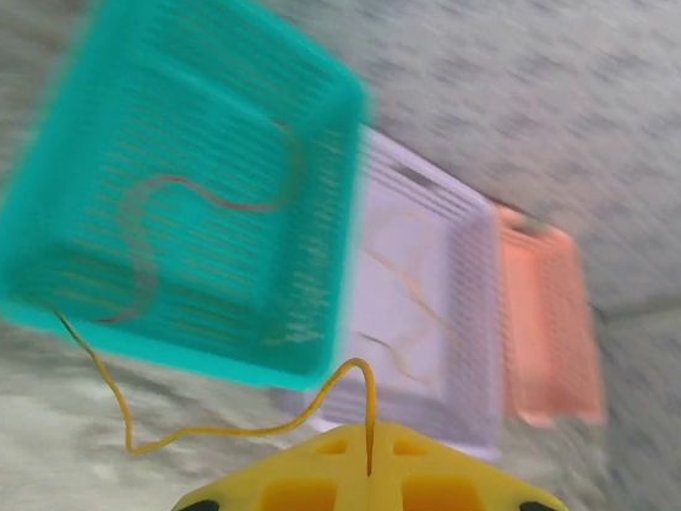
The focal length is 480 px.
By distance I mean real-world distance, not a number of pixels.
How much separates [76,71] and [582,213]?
0.677 m

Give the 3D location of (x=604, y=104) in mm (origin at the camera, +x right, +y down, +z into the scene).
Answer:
(309, -176, 551)

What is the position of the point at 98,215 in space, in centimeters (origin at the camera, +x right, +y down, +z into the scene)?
(-21.3, -3.5, 43.2)

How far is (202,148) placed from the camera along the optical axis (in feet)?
1.691

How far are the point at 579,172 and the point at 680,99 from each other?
14.9 cm

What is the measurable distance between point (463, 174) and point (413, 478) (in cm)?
67.3

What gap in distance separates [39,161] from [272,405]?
0.958 feet

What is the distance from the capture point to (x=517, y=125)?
0.606m

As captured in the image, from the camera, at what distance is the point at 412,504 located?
7.0 centimetres

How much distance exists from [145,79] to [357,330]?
351mm

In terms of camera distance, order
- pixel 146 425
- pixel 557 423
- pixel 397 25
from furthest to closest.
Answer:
pixel 557 423
pixel 397 25
pixel 146 425

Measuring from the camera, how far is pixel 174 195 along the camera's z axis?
1.575 ft

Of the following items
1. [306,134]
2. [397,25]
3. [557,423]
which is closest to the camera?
[397,25]

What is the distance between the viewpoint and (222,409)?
44.8 cm

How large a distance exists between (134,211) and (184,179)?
6.2cm

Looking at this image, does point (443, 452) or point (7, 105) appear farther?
point (7, 105)

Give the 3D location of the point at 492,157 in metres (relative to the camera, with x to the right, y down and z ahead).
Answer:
(0.212, -0.136, 0.662)

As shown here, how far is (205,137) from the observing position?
522mm

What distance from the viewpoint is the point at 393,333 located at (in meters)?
0.595

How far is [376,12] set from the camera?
51.4cm

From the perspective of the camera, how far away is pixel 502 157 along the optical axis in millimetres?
658

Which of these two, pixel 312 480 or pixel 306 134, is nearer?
pixel 312 480

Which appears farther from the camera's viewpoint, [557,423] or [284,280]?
[557,423]
